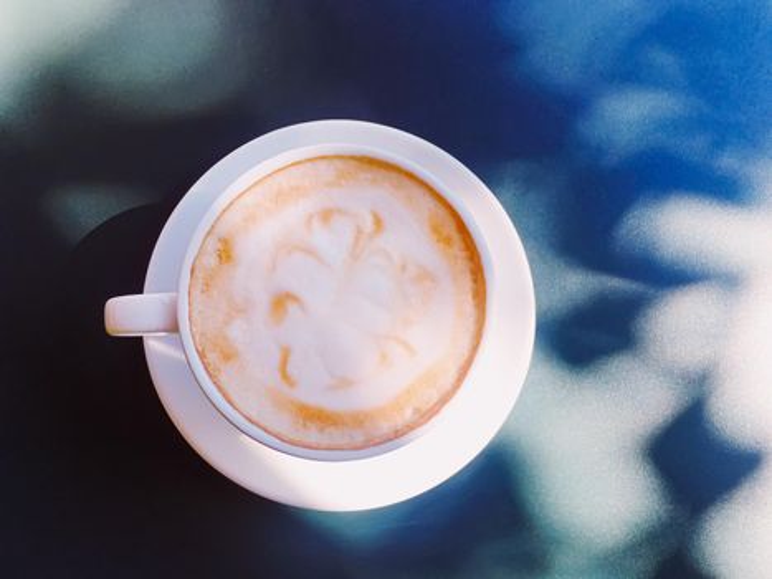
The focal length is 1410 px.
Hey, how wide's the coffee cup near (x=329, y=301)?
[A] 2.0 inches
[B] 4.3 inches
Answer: B
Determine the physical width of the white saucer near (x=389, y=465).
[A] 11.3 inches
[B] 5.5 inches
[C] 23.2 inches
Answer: B
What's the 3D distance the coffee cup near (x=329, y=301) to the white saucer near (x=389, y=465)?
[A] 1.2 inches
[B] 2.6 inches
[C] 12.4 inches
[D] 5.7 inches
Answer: B
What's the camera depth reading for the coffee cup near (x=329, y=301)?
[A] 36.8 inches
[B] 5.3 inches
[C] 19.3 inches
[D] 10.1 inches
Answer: C
